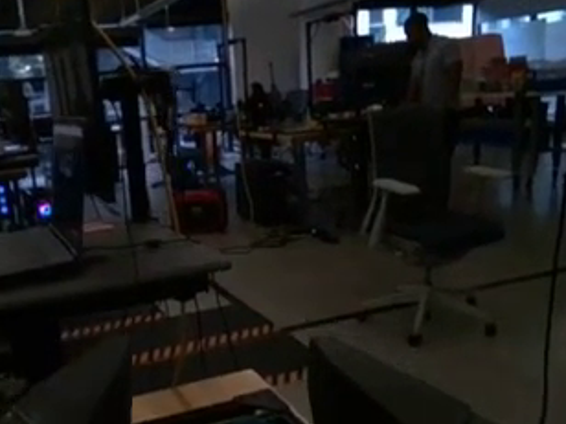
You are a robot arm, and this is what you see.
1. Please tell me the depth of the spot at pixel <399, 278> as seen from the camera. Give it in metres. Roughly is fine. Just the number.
3.97
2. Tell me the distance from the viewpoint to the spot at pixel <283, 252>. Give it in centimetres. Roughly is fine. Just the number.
457
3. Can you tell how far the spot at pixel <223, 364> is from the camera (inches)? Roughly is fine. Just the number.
111
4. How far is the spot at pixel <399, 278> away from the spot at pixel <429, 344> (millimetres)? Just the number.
971
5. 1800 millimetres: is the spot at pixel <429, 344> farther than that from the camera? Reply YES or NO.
YES
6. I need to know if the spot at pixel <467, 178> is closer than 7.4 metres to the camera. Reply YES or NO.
YES
